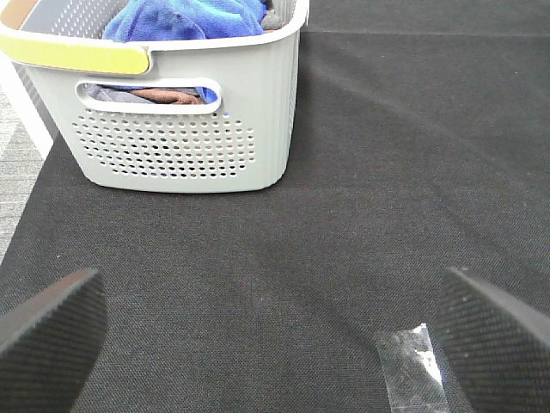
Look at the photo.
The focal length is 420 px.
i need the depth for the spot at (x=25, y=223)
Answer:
44 cm
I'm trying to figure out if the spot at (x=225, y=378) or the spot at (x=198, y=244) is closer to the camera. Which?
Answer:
the spot at (x=225, y=378)
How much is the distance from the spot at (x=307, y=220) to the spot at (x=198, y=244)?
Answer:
11 cm
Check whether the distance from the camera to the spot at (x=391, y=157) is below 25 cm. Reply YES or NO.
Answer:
NO
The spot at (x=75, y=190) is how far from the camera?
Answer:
47 cm
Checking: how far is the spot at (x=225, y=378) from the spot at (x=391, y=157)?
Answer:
30 cm
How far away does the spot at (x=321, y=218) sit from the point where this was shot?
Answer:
44 cm
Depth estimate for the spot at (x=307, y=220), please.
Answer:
44 cm
